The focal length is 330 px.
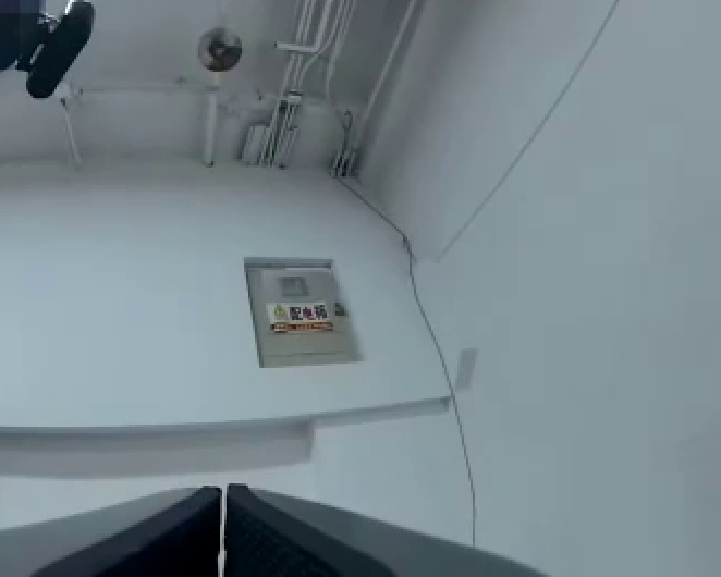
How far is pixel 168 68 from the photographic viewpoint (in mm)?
1413

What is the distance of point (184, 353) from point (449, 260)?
4.178 ft

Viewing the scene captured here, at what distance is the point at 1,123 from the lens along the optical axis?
100.3cm

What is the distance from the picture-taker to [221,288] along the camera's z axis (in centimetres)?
127.3

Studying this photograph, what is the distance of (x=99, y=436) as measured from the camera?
826 mm

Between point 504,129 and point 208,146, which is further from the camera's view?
point 208,146

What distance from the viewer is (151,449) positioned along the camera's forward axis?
90.6 centimetres

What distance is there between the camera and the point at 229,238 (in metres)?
1.464

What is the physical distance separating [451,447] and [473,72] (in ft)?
5.345

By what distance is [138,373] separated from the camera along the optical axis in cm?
90.3

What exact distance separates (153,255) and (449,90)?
63.32 inches

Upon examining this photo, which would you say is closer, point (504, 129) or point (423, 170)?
point (504, 129)

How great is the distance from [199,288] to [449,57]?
1627mm

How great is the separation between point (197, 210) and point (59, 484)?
137.4 centimetres

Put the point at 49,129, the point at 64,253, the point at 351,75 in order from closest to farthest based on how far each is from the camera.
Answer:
the point at 64,253
the point at 49,129
the point at 351,75

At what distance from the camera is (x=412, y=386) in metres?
1.402

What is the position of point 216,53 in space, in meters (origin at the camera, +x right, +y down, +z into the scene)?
(-0.540, -1.068, 1.223)

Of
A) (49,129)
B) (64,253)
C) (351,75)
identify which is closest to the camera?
(64,253)

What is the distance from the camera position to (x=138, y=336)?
0.979m

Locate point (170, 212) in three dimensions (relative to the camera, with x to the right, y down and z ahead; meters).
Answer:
(-0.891, -0.402, 1.415)

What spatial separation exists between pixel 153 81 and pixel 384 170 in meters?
1.401

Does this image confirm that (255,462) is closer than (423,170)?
Yes

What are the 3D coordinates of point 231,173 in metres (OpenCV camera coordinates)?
(-0.709, -0.700, 1.801)
